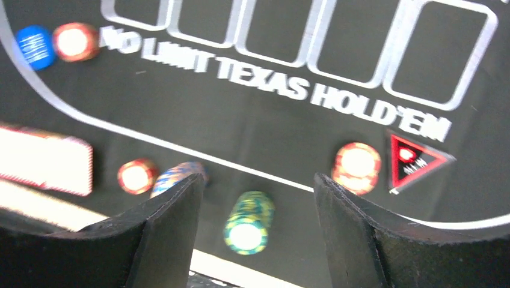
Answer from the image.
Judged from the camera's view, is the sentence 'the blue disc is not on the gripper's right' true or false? True
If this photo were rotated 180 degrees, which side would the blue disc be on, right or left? Right
